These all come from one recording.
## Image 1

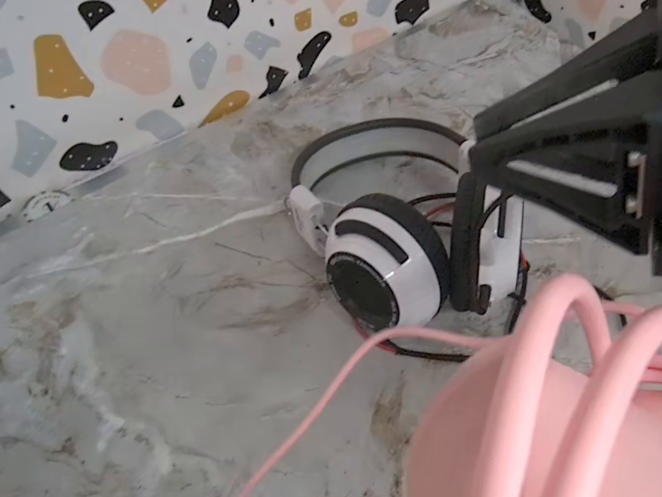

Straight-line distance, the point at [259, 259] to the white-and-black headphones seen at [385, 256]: 15.1 cm.
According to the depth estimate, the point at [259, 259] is 53.9 cm from the camera.
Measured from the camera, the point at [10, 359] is 48.9 cm away.
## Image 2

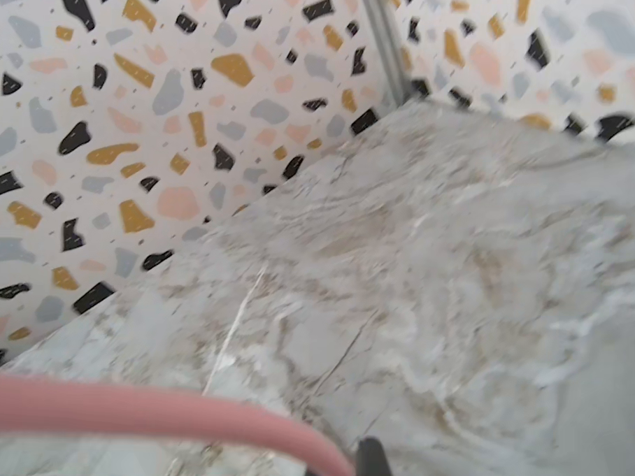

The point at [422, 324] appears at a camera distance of 39.8 cm.
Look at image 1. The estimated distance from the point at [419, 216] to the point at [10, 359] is 30.8 cm.
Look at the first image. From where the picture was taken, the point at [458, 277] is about 43.4 cm away.
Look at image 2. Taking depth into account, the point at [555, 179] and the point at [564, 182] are 1.1 cm apart.
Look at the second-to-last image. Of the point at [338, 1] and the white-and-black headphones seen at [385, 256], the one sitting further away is the point at [338, 1].
